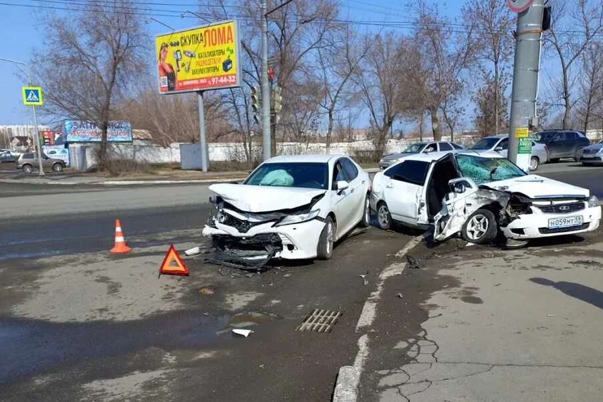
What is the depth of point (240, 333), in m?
4.719
